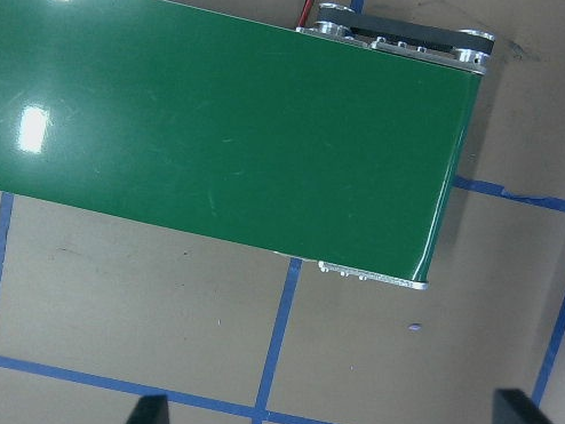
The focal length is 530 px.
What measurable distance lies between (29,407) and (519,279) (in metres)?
0.443

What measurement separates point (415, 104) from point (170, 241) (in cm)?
22.6

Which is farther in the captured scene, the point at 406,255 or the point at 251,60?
the point at 406,255

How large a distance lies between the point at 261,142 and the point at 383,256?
0.391ft

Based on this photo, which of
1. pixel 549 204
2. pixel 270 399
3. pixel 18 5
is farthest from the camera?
pixel 270 399

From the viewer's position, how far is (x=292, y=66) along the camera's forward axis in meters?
0.354

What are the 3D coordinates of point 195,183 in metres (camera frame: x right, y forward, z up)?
(-0.061, 0.369, 0.020)

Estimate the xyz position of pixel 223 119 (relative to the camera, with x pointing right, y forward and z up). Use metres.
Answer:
(-0.040, 0.361, 0.063)

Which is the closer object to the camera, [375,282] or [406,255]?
[406,255]

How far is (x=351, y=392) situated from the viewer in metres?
0.467

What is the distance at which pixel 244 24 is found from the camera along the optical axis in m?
0.349

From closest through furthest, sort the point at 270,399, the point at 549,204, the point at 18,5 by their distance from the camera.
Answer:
the point at 18,5
the point at 549,204
the point at 270,399

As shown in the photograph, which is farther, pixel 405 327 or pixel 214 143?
pixel 405 327

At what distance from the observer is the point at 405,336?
1.503ft

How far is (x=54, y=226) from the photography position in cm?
44.4

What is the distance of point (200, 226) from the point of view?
1.227 feet

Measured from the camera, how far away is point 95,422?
0.474m

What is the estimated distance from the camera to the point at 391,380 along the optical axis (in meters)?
0.465

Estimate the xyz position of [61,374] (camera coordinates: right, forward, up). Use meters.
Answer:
(-0.193, 0.467, -0.142)

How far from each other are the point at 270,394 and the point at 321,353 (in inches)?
2.32

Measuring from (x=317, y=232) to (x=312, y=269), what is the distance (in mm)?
81

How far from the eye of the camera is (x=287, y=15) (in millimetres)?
414

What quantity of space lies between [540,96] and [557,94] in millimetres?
14
